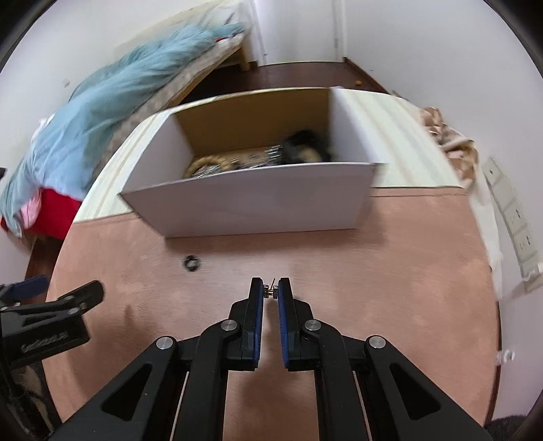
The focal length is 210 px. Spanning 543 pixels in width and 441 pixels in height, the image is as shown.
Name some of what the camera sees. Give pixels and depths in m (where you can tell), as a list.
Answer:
- small dark ring (192,263)
- small metal earring (270,291)
- white cardboard box (258,200): 0.132 m

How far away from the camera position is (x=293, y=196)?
5.05 inches

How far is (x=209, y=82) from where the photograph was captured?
169.3 centimetres

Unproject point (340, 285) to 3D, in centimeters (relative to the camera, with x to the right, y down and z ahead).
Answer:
(5.0, 3.9, 13.9)

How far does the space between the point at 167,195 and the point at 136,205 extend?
0.116 ft

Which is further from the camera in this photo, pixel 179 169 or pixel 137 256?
pixel 179 169

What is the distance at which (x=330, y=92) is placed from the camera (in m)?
0.16

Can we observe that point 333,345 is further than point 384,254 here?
No

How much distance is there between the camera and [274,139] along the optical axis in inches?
8.52

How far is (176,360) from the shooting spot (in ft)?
0.19

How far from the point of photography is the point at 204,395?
0.04 m

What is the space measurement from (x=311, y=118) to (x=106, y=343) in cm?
30.7

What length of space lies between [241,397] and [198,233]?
0.14 metres

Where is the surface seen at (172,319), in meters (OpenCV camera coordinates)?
(-0.077, 0.070, 0.142)

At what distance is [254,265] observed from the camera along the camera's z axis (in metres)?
0.16

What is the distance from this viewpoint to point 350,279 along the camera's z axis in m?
0.14

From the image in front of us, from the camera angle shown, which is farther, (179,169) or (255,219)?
(179,169)

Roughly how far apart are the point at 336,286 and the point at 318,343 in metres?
0.08
